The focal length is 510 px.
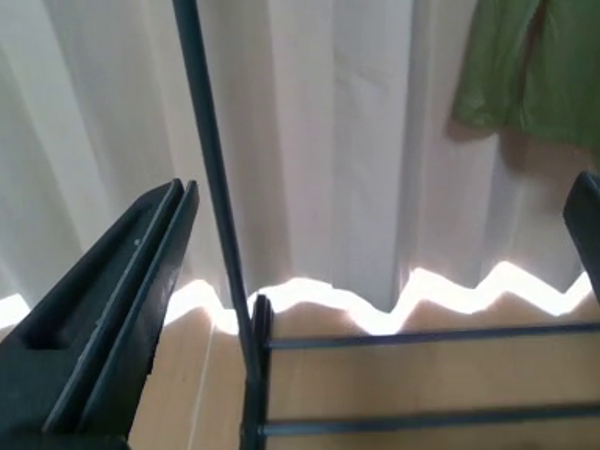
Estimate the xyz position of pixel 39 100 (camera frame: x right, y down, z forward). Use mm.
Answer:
(-367, -178, 752)

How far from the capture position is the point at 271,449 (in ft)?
2.634

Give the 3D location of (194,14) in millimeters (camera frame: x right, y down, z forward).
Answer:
(-97, -196, 480)

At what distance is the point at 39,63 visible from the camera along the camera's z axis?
27.40 inches

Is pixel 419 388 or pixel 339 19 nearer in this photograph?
pixel 339 19

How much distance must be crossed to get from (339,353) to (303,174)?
33.0cm

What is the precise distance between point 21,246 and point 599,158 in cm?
91.4

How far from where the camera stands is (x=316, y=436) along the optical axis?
81.0 cm

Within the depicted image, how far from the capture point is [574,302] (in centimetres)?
92.5

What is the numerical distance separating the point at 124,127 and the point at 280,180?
25.6 cm

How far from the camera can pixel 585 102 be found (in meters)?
0.592

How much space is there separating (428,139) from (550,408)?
47.7 cm

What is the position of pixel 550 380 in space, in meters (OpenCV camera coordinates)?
(0.426, 0.263, 0.834)

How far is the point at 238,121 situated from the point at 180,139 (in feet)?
0.320

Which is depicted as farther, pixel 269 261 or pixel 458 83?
pixel 269 261

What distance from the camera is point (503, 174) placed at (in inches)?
30.93

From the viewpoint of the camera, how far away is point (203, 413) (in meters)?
0.865

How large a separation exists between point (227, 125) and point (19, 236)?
17.12 inches

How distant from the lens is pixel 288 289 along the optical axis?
40.38 inches

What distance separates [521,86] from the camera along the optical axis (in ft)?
2.059

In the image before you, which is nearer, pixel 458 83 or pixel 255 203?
pixel 458 83
